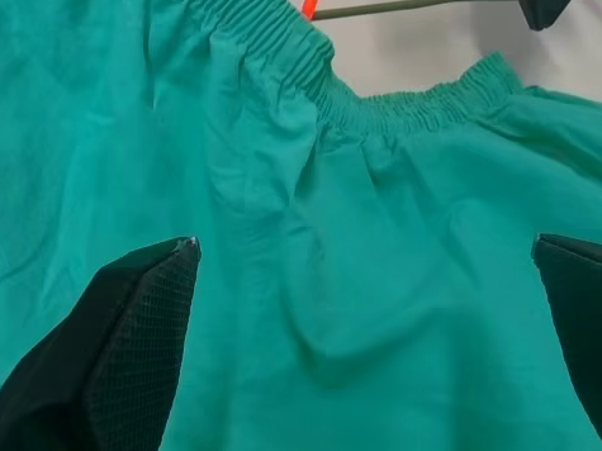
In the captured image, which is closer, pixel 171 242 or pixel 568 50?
pixel 171 242

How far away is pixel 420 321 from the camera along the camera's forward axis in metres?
0.17

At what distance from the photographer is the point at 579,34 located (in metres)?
0.26

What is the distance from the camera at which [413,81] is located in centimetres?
25.3

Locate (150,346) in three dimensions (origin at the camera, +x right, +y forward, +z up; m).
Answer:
(-0.023, 0.078, -0.018)

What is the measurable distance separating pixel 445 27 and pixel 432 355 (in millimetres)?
207

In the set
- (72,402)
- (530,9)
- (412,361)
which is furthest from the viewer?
(530,9)

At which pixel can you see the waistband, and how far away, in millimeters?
(402, 115), 215 millimeters

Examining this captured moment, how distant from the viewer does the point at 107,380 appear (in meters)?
0.07

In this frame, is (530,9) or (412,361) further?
(530,9)

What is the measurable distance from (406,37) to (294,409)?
22.3 centimetres

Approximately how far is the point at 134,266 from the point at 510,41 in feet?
0.84

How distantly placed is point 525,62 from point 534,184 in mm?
98

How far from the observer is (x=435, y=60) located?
26.5 centimetres

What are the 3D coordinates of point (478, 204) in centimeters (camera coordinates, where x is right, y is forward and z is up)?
(6.8, 19.0, 0.8)

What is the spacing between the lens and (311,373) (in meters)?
0.17

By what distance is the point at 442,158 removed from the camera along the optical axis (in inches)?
7.74

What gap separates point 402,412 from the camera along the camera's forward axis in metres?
0.16
